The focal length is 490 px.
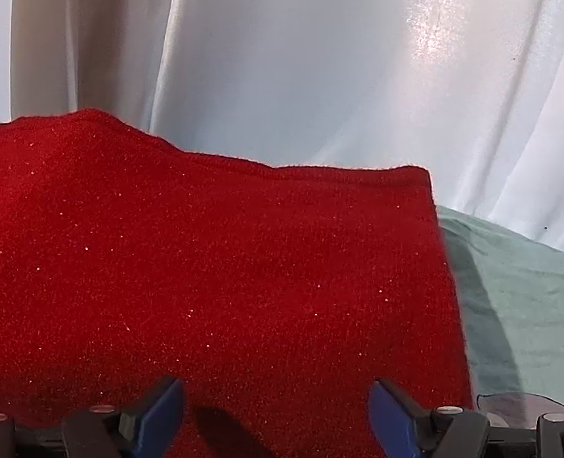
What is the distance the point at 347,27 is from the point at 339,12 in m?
0.014

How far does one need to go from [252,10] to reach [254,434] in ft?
1.067

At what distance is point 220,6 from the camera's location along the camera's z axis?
1.200 ft

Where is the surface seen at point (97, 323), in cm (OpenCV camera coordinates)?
(-7.2, 3.6, 18.0)

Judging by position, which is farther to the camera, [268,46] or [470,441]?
[268,46]

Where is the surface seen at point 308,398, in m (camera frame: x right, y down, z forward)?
(0.010, 0.060, 0.165)

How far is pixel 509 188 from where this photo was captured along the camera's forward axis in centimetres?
44.0

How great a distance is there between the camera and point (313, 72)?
1.302ft

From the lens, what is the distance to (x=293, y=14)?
1.213ft

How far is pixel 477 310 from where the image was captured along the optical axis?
11.62 inches

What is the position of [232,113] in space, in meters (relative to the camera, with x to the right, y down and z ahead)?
(-0.042, -0.101, 0.417)

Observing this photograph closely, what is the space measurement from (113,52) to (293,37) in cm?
15.4

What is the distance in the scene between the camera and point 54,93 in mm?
409

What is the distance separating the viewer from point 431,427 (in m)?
0.090

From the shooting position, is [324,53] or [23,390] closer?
[23,390]

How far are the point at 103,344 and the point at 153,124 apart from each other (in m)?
0.289

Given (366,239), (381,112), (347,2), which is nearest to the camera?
(366,239)

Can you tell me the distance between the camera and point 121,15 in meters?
0.373

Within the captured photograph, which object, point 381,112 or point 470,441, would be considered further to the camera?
point 381,112

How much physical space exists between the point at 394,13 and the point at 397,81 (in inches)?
2.35

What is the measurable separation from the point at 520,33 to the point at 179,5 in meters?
0.284

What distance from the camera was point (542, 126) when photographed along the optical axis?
1.324 ft

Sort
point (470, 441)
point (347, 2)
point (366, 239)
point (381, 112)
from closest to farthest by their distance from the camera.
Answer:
point (470, 441)
point (366, 239)
point (347, 2)
point (381, 112)
